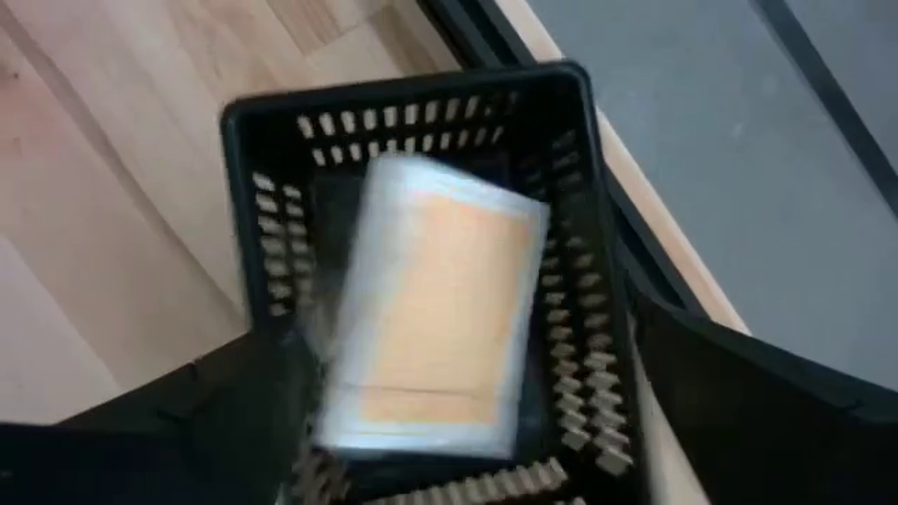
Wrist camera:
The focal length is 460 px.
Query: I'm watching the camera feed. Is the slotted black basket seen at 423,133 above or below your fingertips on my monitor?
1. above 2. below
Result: 1. above
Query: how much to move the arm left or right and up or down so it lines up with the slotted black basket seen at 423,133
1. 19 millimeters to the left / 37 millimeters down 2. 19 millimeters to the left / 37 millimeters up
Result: 2. 19 millimeters to the left / 37 millimeters up
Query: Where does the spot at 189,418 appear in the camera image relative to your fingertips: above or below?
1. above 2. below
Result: 2. below
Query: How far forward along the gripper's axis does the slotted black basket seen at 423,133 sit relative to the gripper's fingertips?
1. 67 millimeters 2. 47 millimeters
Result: 1. 67 millimeters
